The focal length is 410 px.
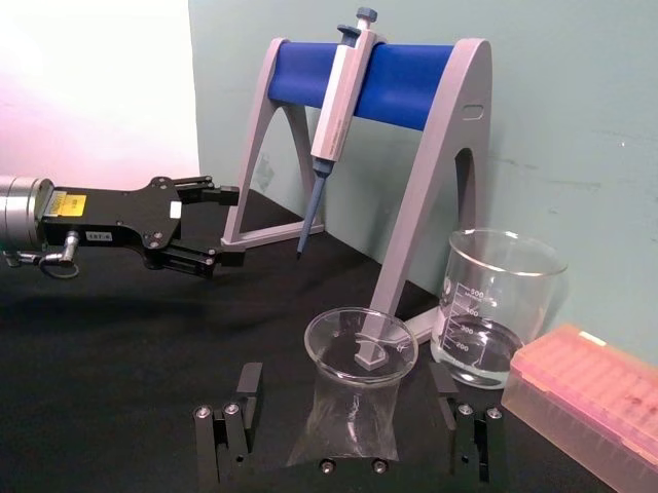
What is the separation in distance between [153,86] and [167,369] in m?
0.811

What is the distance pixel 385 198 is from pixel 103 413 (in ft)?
1.288

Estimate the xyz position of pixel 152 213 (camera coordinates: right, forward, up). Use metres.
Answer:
(-0.141, 0.326, 0.027)

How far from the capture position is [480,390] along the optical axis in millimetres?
352

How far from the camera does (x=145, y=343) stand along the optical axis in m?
0.373

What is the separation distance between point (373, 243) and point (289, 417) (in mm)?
315

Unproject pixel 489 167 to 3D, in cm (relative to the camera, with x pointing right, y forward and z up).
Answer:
(16.5, 40.9, 8.0)

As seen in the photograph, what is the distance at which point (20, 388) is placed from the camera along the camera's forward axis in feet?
1.027

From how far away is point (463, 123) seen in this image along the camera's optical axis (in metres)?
0.318

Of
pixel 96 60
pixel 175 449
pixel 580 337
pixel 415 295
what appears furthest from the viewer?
pixel 96 60

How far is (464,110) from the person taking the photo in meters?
0.312

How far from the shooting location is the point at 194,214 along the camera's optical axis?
0.686m

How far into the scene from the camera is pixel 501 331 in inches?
13.00

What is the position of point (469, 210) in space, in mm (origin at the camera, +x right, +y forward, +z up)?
(136, 384, 35)

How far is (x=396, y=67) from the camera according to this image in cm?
35.5

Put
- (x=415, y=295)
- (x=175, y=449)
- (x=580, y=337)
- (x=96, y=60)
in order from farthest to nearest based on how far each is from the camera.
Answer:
1. (x=96, y=60)
2. (x=415, y=295)
3. (x=580, y=337)
4. (x=175, y=449)

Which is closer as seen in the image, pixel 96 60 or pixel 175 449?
pixel 175 449

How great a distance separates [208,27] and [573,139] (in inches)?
31.40

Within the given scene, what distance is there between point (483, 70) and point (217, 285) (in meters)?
0.350

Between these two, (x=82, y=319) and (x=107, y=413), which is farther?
(x=82, y=319)

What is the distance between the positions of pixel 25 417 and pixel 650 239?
0.487m

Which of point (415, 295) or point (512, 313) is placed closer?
point (512, 313)

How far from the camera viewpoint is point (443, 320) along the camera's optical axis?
0.361m
